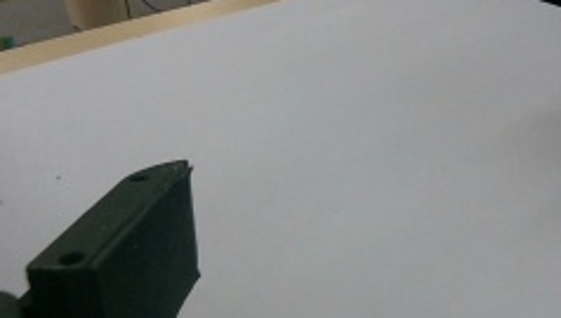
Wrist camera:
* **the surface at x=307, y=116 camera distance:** 370 mm
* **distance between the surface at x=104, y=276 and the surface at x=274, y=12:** 495 mm
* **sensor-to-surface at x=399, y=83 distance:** 406 mm
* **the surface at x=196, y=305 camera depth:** 241 mm
